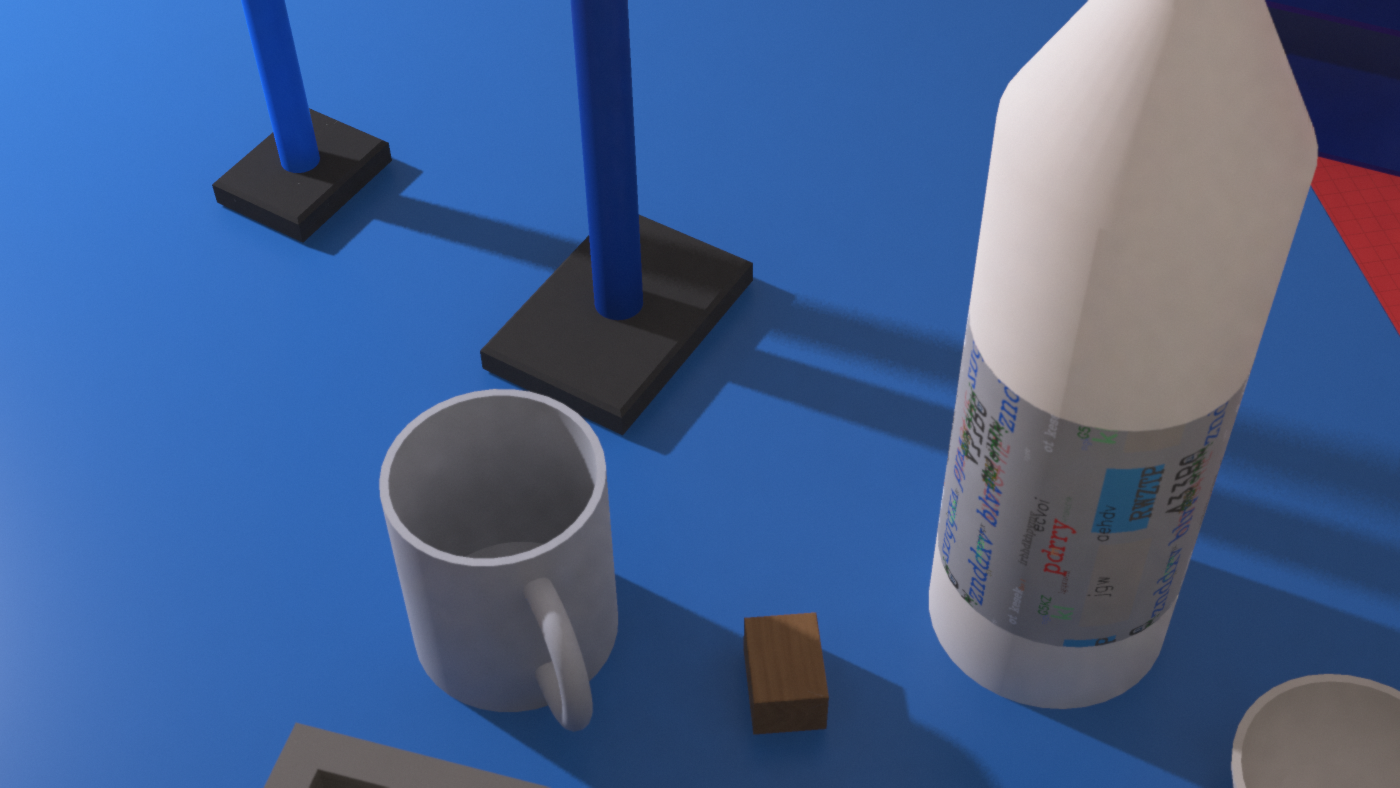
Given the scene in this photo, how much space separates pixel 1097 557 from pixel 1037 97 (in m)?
0.165

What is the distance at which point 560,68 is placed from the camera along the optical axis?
2.940 ft

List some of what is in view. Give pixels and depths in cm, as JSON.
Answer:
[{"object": "mug", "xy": [498, 506], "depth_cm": 68.4}]

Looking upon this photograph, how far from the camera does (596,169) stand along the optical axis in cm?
70.2

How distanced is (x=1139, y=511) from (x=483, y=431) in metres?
0.230

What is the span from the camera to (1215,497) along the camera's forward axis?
71.7 cm

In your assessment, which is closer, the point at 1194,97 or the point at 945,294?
the point at 1194,97

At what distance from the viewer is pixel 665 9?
926 mm

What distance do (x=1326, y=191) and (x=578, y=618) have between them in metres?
1.468

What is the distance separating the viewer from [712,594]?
69.0 cm

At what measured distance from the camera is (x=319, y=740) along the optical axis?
513 millimetres

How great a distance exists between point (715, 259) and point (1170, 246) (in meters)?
0.327

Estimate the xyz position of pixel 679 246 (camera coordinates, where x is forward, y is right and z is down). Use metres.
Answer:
(0.792, -0.009, -0.064)

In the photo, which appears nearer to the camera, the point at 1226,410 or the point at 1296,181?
the point at 1296,181

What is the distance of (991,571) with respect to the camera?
0.614 m

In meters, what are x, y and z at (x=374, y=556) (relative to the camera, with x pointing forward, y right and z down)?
(0.703, -0.125, 0.063)

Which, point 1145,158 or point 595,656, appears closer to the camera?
point 1145,158

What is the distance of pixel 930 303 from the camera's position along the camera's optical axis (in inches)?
31.04
